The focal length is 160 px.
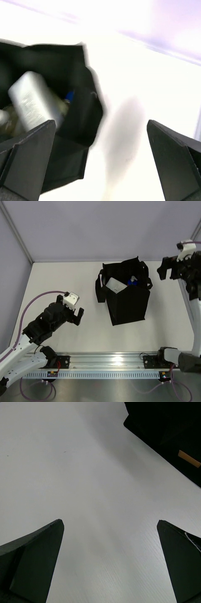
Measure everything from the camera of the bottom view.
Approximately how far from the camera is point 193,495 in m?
0.331

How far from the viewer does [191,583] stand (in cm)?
8.5

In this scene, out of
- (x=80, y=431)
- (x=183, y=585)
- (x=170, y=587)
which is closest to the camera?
(x=183, y=585)

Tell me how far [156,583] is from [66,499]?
26.1 centimetres

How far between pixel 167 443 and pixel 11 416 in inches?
17.51

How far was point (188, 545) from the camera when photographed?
88 mm

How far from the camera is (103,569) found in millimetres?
328

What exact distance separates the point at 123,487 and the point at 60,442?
0.207m

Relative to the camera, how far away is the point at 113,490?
1.213ft

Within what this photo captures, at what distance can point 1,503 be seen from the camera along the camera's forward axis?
41.7 cm

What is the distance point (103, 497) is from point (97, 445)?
13.8 cm

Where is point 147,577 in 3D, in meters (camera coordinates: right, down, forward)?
(0.092, 0.145, 0.307)

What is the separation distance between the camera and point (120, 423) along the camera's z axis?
0.414 m

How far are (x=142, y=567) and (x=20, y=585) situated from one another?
0.275 meters

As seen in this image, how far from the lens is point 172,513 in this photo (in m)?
0.330

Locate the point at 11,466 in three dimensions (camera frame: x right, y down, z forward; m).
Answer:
(-0.230, -0.094, 0.442)

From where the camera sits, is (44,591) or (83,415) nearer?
(44,591)

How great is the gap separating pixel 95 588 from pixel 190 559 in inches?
11.02

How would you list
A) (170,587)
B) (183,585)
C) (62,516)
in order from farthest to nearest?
(62,516) > (170,587) > (183,585)

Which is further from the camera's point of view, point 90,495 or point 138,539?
point 90,495

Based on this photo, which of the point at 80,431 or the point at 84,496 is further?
the point at 80,431

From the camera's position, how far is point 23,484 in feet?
1.379

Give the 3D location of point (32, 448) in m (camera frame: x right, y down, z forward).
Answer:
(-0.178, -0.143, 0.445)
